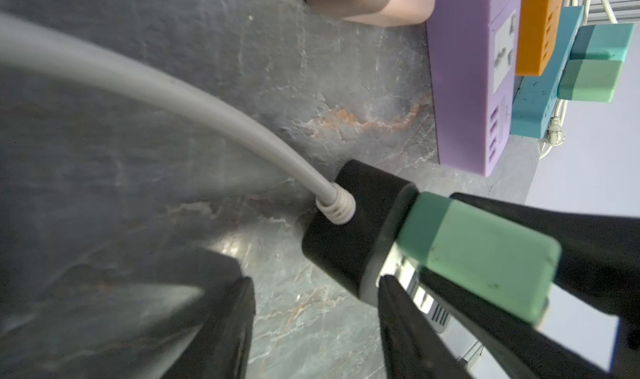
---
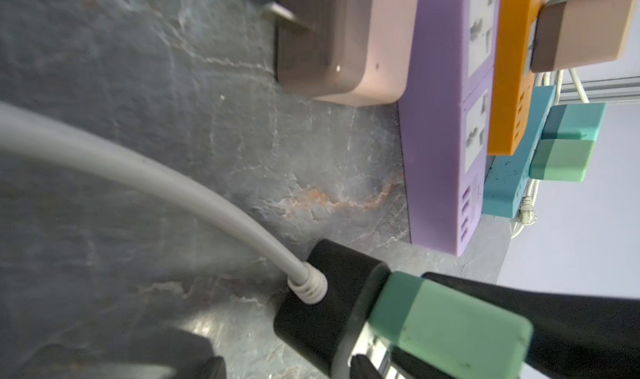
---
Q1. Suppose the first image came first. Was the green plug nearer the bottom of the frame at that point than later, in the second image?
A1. no

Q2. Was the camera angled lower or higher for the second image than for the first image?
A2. higher

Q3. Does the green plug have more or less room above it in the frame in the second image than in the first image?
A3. more

